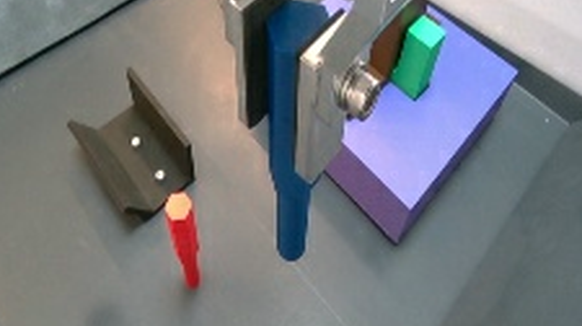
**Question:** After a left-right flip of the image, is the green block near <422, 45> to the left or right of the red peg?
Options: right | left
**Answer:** left

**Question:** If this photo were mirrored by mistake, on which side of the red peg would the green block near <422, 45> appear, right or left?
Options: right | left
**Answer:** left

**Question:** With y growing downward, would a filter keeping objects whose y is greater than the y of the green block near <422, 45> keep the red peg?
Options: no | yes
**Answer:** yes

